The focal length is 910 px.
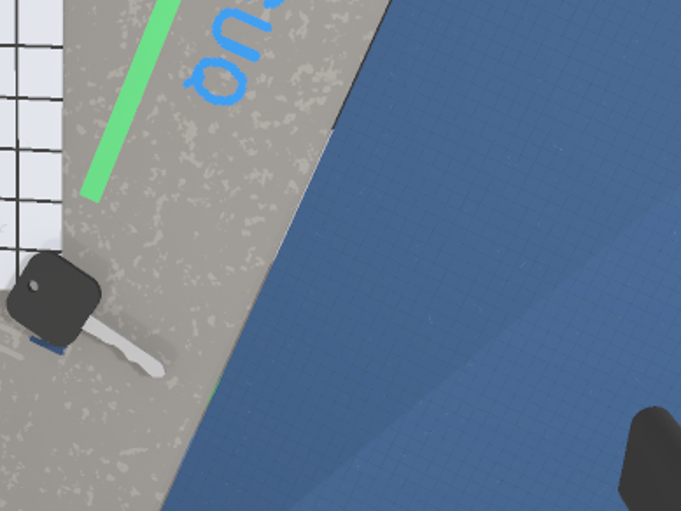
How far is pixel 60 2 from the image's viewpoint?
11.43 inches

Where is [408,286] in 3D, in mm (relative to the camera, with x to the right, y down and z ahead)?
(77, 35, 1040)

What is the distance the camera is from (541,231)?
1.024 m

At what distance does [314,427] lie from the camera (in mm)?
1072

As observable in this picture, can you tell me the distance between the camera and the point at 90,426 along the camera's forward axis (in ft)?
1.033

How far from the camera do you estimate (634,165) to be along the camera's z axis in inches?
39.73

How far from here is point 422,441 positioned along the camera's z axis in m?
1.069

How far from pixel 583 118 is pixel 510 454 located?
0.388 metres

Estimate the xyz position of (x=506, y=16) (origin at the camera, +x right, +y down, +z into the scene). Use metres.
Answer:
(0.177, -0.256, 0.988)

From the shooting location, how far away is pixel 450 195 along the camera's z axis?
1021 millimetres

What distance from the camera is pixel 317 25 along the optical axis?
11.41 inches

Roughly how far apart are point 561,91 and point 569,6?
90mm
